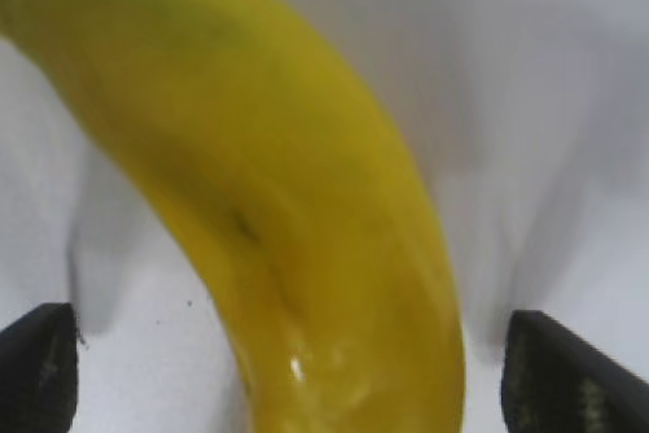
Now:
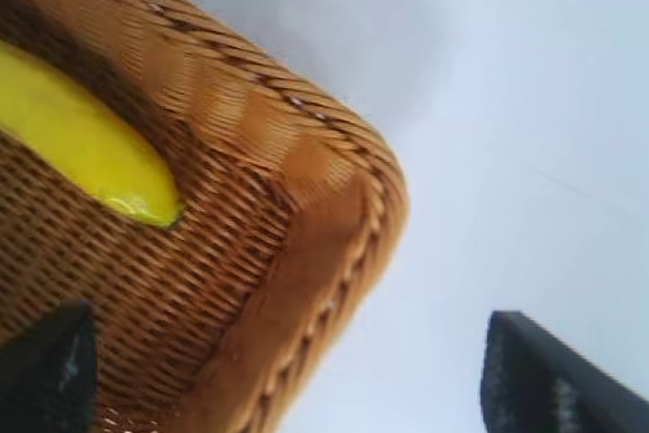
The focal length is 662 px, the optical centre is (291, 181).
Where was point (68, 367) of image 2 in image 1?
on the gripper
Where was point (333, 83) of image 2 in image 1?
out of view
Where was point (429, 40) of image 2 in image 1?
out of view
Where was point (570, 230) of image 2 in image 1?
out of view
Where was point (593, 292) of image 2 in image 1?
out of view
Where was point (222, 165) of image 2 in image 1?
out of view
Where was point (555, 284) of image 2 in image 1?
out of view
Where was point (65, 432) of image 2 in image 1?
on the gripper
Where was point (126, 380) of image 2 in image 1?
out of view
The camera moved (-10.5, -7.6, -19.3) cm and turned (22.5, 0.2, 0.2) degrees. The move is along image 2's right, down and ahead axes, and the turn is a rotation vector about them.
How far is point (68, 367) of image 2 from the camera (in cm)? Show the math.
Same point in image 1: it moves with the camera, so can't triangulate
Estimated depth ≈ 10.5 cm
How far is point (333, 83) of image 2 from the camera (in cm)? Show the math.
Same point in image 1: out of view, so can't triangulate
Estimated depth ≈ 32.1 cm
